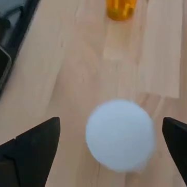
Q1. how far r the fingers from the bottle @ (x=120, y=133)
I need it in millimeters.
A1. 8 mm in a straight line.

